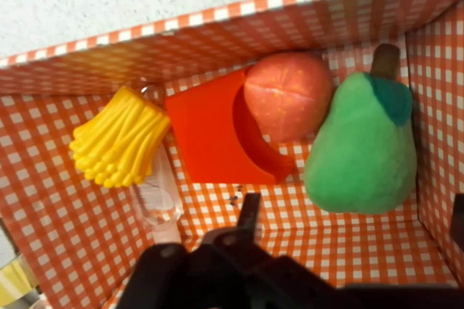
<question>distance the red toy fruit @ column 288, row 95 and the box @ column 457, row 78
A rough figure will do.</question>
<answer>8 centimeters</answer>
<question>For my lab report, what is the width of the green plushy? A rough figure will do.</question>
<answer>5 centimeters</answer>
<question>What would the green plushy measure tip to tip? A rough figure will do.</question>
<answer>8 centimeters</answer>
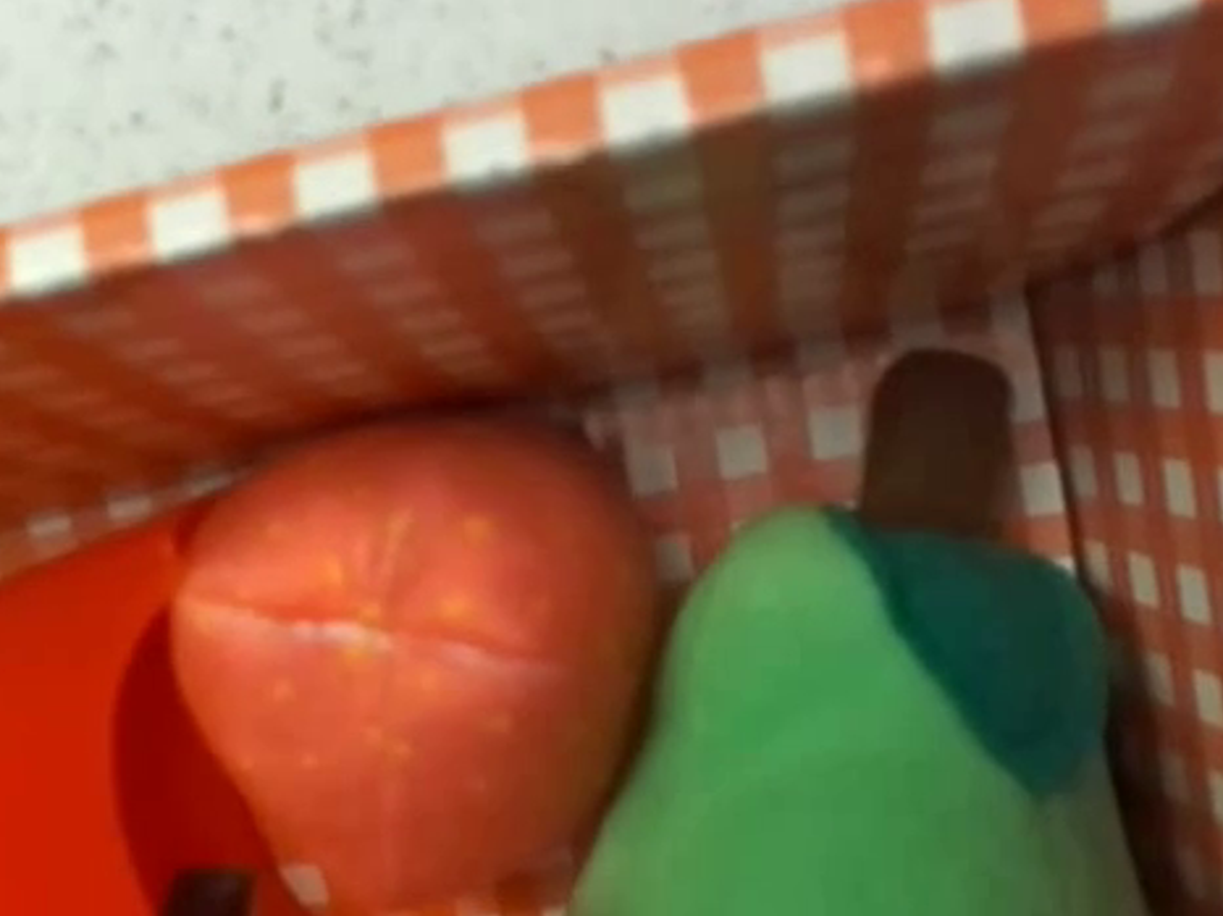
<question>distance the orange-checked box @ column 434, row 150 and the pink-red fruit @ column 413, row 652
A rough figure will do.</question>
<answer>7 centimeters</answer>
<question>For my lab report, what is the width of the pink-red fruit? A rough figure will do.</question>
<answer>5 centimeters</answer>
